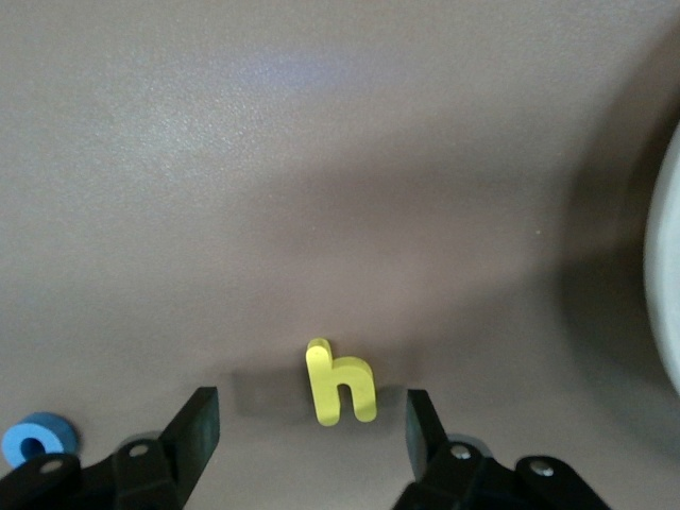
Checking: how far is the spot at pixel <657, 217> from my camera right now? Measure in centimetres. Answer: About 11.6 cm
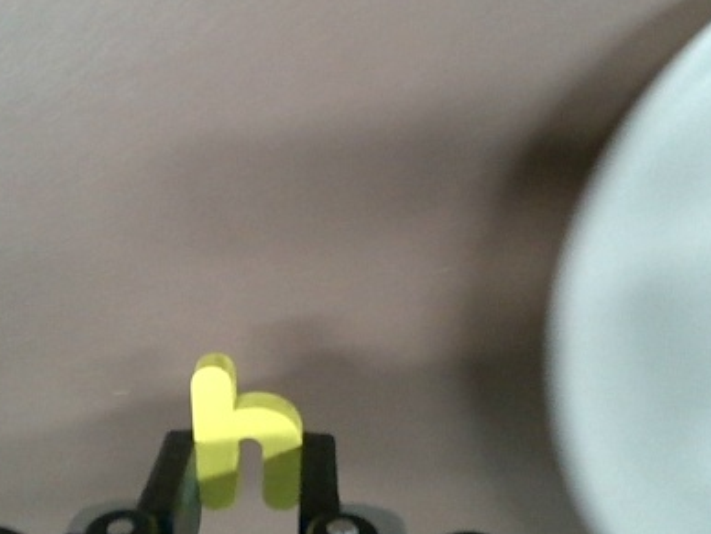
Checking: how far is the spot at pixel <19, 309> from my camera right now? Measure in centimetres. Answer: About 18.2 cm
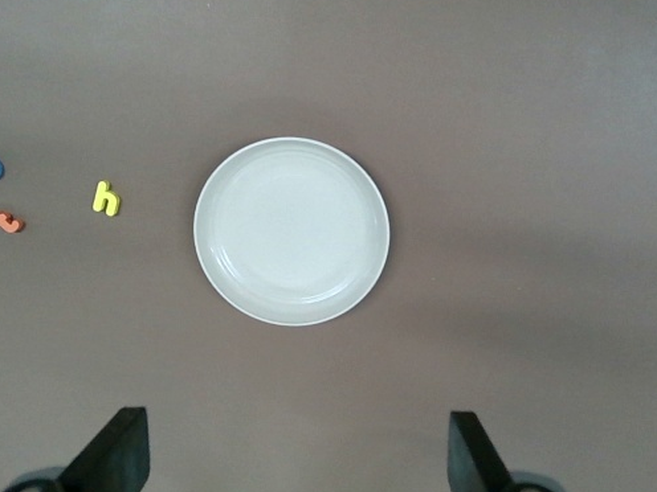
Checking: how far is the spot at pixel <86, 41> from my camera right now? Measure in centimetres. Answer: About 50.1 cm
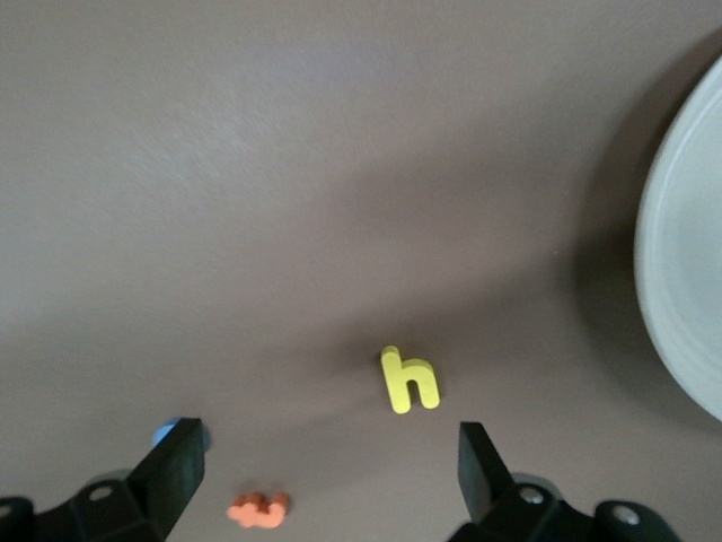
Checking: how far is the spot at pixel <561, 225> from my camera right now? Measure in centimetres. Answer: About 19.3 cm
